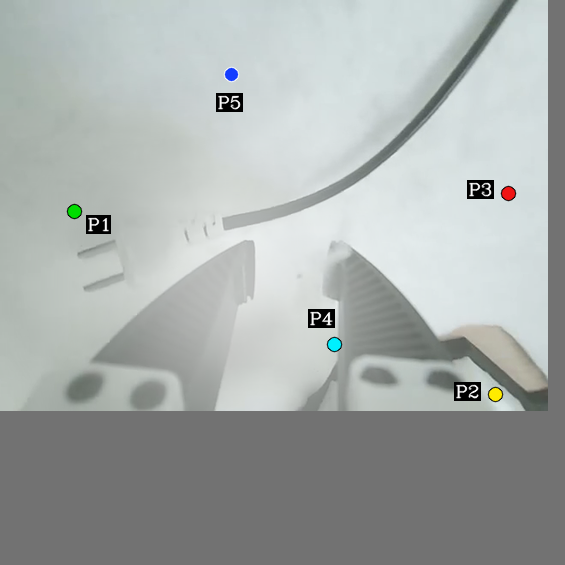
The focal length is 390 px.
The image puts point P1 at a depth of 144 millimeters.
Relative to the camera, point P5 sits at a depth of 121 millimeters.
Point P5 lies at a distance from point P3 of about 107 millimeters.
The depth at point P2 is 169 millimeters.
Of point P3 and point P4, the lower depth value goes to point P3.
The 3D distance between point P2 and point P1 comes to 190 millimeters.
